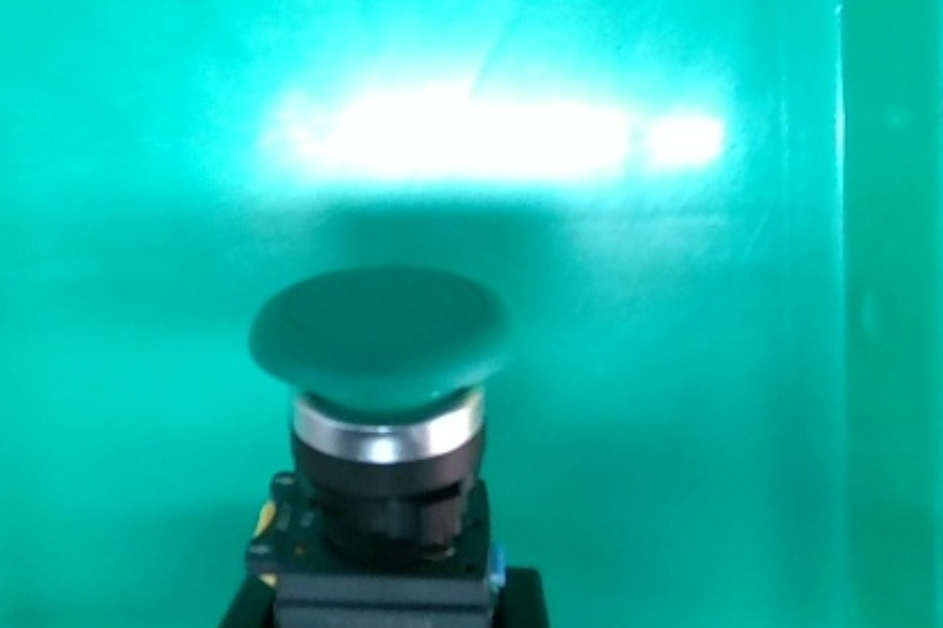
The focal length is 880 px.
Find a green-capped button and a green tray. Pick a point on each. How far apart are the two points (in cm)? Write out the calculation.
Green-capped button: pixel (383, 342), depth: about 13.3 cm
Green tray: pixel (128, 46), depth: about 20.2 cm
Gap in the image plane: about 9.2 cm
Depth gap = 20.2 - 13.3 = 6.9 cm
Distance = sqrt(gap in the image plane^2 + depth gap^2) = sqrt(9.2^2 + 6.9^2) = 11.5 cm
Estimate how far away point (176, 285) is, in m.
0.208
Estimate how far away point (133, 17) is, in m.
0.201
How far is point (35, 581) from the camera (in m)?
0.217
